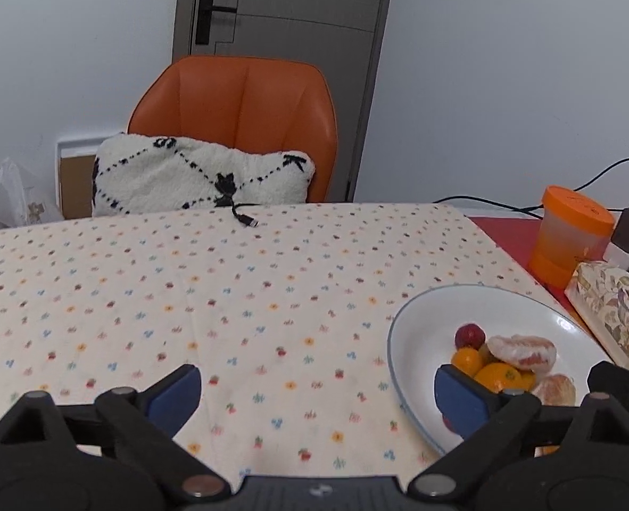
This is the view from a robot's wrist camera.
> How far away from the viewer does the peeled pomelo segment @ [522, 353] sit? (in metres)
0.242
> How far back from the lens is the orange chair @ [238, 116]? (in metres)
0.865
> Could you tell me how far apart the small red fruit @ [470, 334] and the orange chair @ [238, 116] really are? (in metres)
0.752
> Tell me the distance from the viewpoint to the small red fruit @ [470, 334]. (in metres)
0.287
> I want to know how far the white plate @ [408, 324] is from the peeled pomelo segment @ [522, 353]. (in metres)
0.086
